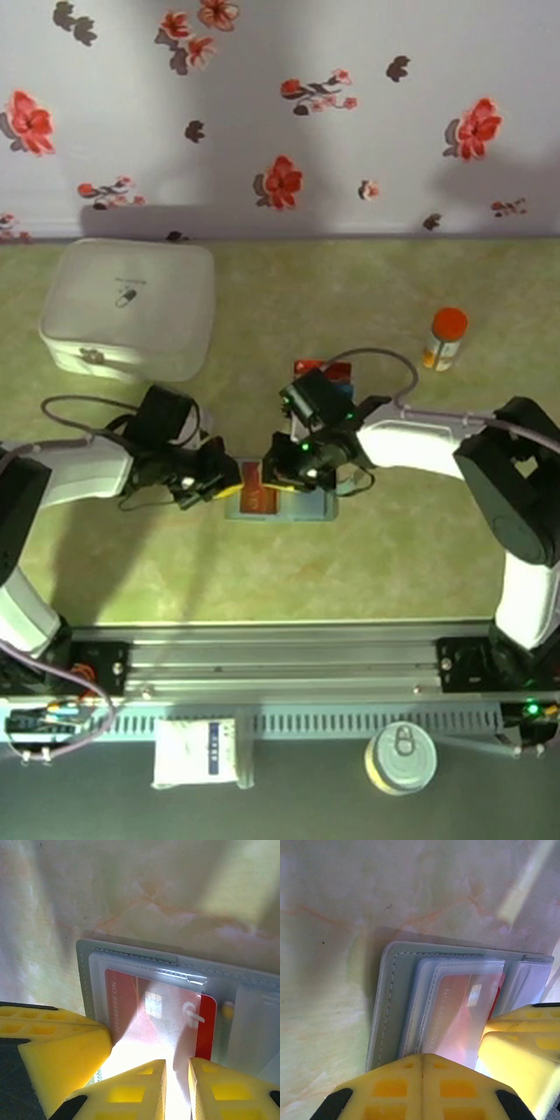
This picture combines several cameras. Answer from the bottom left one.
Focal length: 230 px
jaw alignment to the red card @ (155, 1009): 0.4 inches to the left / 0.8 inches up
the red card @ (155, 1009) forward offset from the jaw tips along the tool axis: 0.5 inches
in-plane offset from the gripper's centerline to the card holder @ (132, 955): 0.8 inches to the left / 1.6 inches up
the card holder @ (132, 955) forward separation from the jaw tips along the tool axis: 1.1 inches
